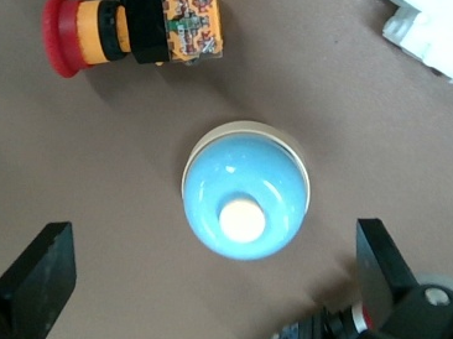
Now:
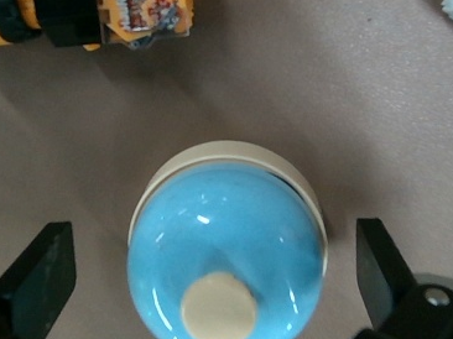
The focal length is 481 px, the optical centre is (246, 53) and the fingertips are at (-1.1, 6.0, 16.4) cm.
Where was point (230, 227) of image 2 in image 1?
[248, 173]
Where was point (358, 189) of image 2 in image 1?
[330, 150]
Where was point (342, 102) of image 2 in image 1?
[319, 94]
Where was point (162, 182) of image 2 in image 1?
[204, 147]
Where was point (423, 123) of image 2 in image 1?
[372, 108]
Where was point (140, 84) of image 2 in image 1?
[187, 84]
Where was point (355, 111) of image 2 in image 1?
[328, 101]
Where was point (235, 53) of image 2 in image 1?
[249, 63]
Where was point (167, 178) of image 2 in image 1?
[207, 144]
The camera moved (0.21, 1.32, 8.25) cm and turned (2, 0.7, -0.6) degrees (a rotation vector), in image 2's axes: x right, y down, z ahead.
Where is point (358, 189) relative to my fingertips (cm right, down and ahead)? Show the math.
Match in image 1: (330, 150)
Lens distortion: small
Without the rotation = (330, 150) rotated by (-2, -0.7, 0.6) degrees = (323, 168)
Disparity in x = 323 - 358 = -35 px
Pixels from centre = 323 - 246 = 77 px
Depth = (focal length × move right - pixels from centre × move ahead) / disparity = (481 × 0.21 - 77 × 8.25) / (-35) = (101.01 - 635.25) / (-35) = -534.24 / (-35) = 15.3 cm
Right of the camera = (x - centre x) × depth / focal length = (358 - 246) × 15.3 / 481 = 3.6 cm
Down from the camera = (y - centre y) × depth / focal length = (189 - 53) × 15.3 / 481 = 4.3 cm
From the fingertips = (right, down, depth) - fingertips = (3.6, 4.3, 15.3) - (-1.1, 6.0, 16.4) = (4.7, -1.7, -1.1) cm
If I closed now, would that point be between the fingertips? maybe
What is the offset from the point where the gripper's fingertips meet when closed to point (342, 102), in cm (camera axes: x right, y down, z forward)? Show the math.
Match in image 1: (319, 94)
Lens distortion: small
Without the rotation = (319, 94) rotated by (-2, -0.7, 0.6) degrees = (313, 112)
Disparity in x = 313 - 342 = -29 px
Pixels from centre = 313 - 246 = 67 px
Depth = (focal length × move right - pixels from centre × move ahead) / disparity = (481 × 0.21 - 67 × 8.25) / (-29) = (101.01 - 552.75) / (-29) = -451.74 / (-29) = 15.6 cm
Right of the camera = (x - centre x) × depth / focal length = (342 - 246) × 15.6 / 481 = 3.1 cm
Down from the camera = (y - centre y) × depth / focal length = (102 - 53) × 15.6 / 481 = 1.6 cm
From the fingertips = (right, down, depth) - fingertips = (3.1, 1.6, 15.6) - (-1.1, 6.0, 16.4) = (4.2, -4.4, -0.8) cm
If I closed now, would that point be between the fingertips? no
